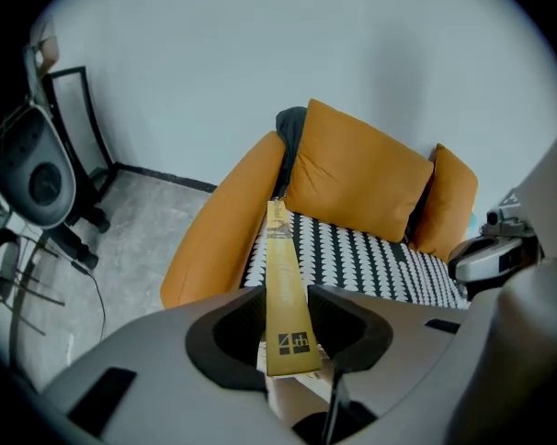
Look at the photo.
I want to know how far the point at (219, 163) is from the camera. -> Roughly 70.2 cm from the viewpoint.
From the camera, how far is the point at (296, 301)? -> Somewhere near 9.3 cm.
Farther one, the point at (338, 109) or the point at (213, 129)? -> The point at (213, 129) is more distant.
Give me the range from the camera to the point at (350, 268). -> Close to 37.0 cm.
Depth reading at the point at (360, 268)? -> Roughly 37.4 cm from the viewpoint.
What's the as-the-crow-flies distance from the point at (219, 163) to the point at (360, 268)? -> Around 81.2 cm.
How far is the point at (371, 172) from where the picture was taken? -> I'd say 35.2 cm.
